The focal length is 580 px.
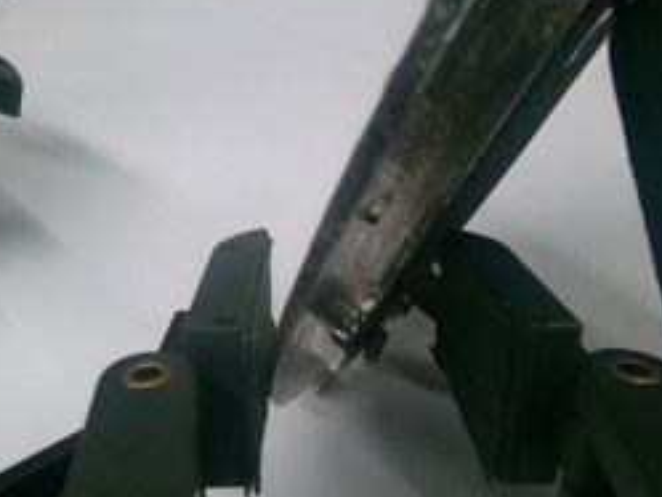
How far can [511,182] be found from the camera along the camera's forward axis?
0.22 metres

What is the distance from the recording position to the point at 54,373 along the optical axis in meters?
0.18

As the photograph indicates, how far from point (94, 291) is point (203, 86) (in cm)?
13.0

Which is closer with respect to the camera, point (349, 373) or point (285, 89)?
point (349, 373)

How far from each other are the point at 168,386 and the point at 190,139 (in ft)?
0.69

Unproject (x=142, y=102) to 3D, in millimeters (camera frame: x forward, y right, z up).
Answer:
(285, -95, 73)

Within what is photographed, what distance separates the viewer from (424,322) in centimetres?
18.2

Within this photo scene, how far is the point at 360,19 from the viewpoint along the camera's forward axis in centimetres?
31.8

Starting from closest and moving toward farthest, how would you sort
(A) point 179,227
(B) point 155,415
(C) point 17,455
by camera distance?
(B) point 155,415, (C) point 17,455, (A) point 179,227

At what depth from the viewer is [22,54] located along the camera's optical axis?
1.086 ft

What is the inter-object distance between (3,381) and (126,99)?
16.0cm

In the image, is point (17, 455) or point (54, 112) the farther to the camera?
point (54, 112)

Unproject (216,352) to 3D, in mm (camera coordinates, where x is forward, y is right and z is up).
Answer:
(72, -14, -13)

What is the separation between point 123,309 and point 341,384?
0.268 feet

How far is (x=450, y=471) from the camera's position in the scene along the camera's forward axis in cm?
15.0

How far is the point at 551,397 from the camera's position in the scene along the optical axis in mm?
75

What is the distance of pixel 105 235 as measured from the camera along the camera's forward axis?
0.22 meters

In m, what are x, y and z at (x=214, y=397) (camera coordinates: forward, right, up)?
(0.073, -0.015, -0.019)

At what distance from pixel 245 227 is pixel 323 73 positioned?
10.8 cm

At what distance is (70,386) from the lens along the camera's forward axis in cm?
17.8

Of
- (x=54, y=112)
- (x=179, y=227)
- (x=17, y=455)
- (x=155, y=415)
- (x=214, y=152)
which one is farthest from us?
(x=54, y=112)

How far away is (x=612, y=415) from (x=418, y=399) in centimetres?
10.6

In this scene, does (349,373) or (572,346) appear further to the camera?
(349,373)
